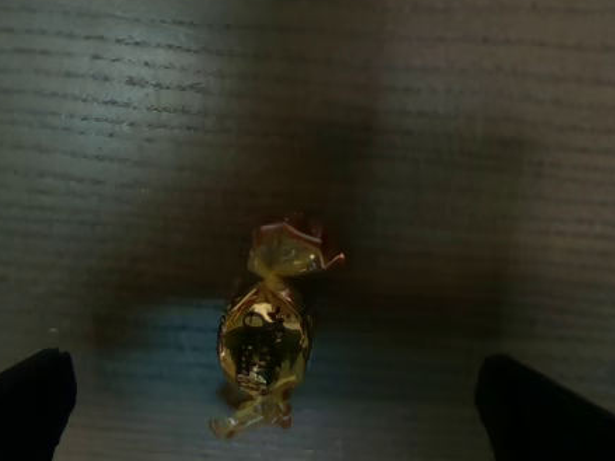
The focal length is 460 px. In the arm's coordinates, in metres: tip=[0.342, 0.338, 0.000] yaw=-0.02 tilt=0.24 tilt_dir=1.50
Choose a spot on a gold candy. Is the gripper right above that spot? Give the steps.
Gold candy: at (265, 328)
Going straight down, the gripper lands at: (281, 354)
Offset right in the image ≈ -0.003 m
Offset up in the image ≈ 0.007 m
Image right, in the arm's axes = (cos(yaw), sin(yaw)) = (cos(-0.02), sin(-0.02)) = (1.000, -0.020)
Image up, in the arm's axes = (-sin(yaw), cos(yaw)) = (0.020, 1.000)
Move = offset right · image right + offset up · image up = -0.003 · (1.000, -0.020) + 0.007 · (0.020, 1.000) = (-0.003, 0.007) m
Goal = tip + move = (0.342, 0.338) + (-0.003, 0.007) = (0.339, 0.345) m
Distance to move = √((-0.003)² + 0.007²) = 0.008 m
Lined up (within 0.02 m)? 0.008 < 0.02, so yes
